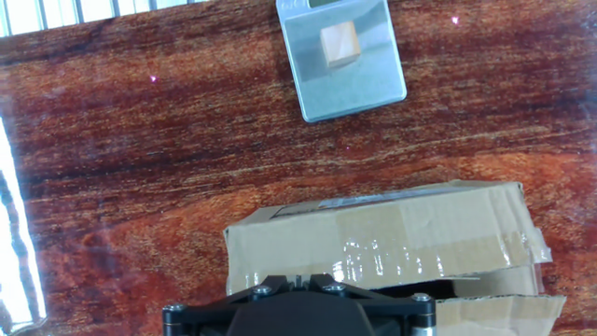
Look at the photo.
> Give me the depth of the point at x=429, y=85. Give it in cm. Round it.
43 cm.
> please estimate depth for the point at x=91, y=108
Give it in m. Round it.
0.45 m.
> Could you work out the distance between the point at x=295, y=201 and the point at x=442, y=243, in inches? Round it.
8 in.
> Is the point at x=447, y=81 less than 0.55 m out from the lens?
Yep.
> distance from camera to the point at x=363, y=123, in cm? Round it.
43 cm.
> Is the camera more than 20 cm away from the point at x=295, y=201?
Yep.
